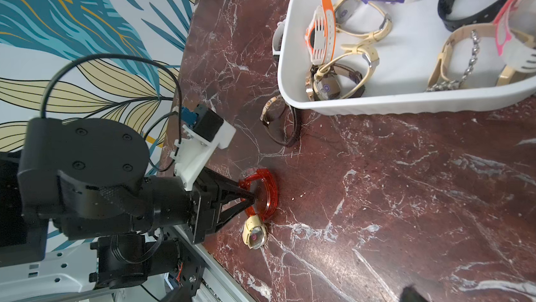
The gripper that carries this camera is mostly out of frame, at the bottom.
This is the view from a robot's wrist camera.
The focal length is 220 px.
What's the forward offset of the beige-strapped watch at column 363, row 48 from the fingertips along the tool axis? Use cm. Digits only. 17.4
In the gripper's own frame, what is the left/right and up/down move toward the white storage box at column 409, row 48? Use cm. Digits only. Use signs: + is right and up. 12.5, 9.8
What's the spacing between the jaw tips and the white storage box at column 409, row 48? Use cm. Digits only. 25.5
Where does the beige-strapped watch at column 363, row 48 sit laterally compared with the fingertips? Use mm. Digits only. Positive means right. 68
